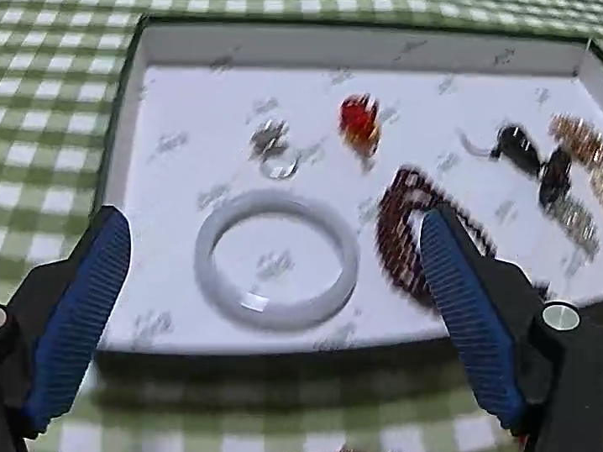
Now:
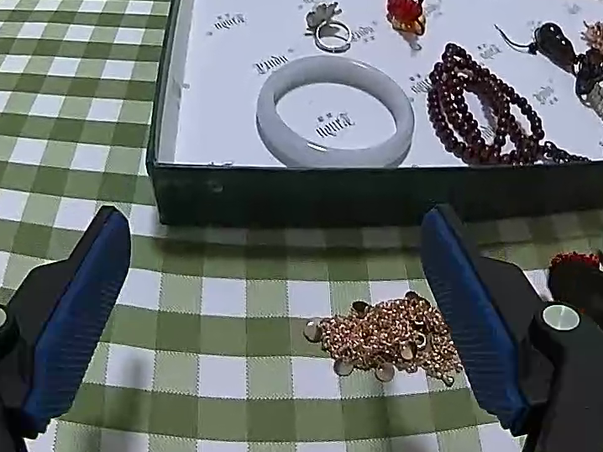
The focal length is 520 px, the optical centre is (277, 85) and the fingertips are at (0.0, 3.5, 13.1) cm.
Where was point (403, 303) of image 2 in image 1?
out of view
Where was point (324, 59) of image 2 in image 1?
[268, 191]
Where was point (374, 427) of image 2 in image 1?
out of view
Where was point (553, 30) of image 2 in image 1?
[516, 134]
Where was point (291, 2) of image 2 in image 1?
[238, 114]
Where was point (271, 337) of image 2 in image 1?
out of view
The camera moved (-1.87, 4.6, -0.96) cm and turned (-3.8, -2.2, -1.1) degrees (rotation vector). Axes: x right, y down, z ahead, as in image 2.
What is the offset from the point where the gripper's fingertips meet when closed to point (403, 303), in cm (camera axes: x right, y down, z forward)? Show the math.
Match in image 1: out of view, so can't triangulate
Depth by eye ≈ 16.1 cm
Right of the camera ≈ 4.2 cm
Down from the camera ≈ 7.4 cm
Offset = (right, down, depth) - fingertips = (4.2, 7.4, 16.1) - (0.0, 3.5, 13.1) = (4.2, 3.9, 3.0) cm
Is that point where the fingertips would close? no
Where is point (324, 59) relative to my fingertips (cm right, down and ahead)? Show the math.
Match in image 1: (268, 191)
Lens distortion: small
With the camera's turn undone = (268, 191) rotated by (3.8, 2.2, 1.1) degrees = (286, 156)
Parallax in y = 156 - 59 = 97 px
Pixels from centre = 156 - 85 = 71 px
Depth = (focal length * move down - pixels from centre * move ahead) / parallax = (520 * 4.6 - 71 * (-0.96)) / 97 = (2392 - (-68.16)) / 97 = 2460.16 / 97 = 25.4 cm
Right of the camera = (x - centre x) * depth / focal length = (324 - 277) * 25.4 / 520 = 2.3 cm
Down from the camera = (y - centre y) * depth / focal length = (59 - 85) * 25.4 / 520 = -1.3 cm
Offset = (right, down, depth) - fingertips = (2.3, -1.3, 25.4) - (0.0, 3.5, 13.1) = (2.3, -4.8, 12.3) cm
Is that point where the fingertips would close? no
